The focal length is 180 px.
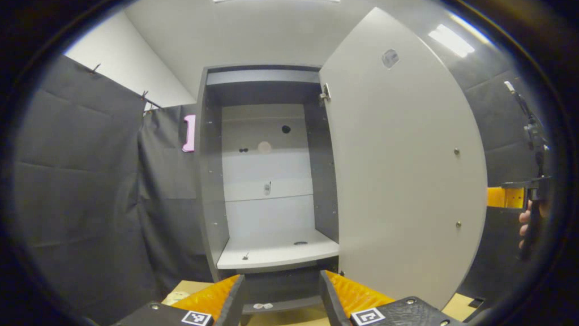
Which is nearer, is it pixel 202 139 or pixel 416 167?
pixel 416 167

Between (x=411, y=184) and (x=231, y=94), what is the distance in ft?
2.12

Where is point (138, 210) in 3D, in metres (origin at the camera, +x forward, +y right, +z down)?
(0.862, -1.013, 0.334)

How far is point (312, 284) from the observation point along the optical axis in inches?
20.79

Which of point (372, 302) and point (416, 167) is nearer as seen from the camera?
point (372, 302)

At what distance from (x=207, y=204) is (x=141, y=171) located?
93.7 centimetres

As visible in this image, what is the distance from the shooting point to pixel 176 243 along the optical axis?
88.3 centimetres

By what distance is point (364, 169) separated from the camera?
0.39 m

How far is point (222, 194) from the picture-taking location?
653 mm

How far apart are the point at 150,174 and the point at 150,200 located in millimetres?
205

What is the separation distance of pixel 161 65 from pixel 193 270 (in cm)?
264.5

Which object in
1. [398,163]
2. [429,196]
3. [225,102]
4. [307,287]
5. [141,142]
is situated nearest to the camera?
[429,196]

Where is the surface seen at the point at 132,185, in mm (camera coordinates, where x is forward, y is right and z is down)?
(871, -1049, 136)

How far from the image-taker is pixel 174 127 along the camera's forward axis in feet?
3.69

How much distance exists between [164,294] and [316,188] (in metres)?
1.39

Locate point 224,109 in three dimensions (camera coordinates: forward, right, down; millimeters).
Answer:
(740, -280, -277)

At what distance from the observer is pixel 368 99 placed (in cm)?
35.4

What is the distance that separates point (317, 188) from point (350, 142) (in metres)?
0.31

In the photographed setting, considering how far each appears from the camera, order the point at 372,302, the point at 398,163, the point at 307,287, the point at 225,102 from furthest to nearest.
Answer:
the point at 225,102
the point at 307,287
the point at 398,163
the point at 372,302

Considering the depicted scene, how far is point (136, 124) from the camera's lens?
1.00 metres

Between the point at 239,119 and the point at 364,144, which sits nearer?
the point at 364,144

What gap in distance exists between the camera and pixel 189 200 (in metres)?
0.98

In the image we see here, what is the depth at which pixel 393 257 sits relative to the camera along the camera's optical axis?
271 mm
